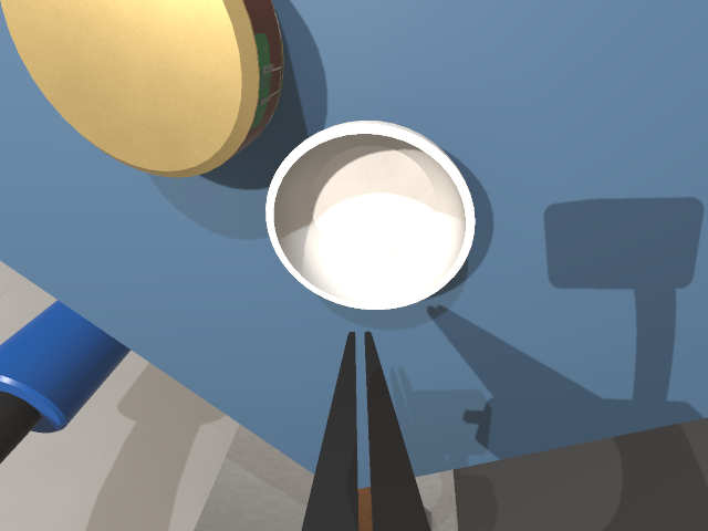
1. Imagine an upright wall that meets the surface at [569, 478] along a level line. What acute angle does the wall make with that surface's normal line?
90°
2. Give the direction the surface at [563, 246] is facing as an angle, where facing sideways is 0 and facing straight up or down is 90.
90°
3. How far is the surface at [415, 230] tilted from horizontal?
0°
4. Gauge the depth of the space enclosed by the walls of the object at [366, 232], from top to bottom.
22 millimetres
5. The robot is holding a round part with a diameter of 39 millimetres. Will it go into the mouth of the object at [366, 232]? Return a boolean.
true
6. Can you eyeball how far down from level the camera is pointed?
54°
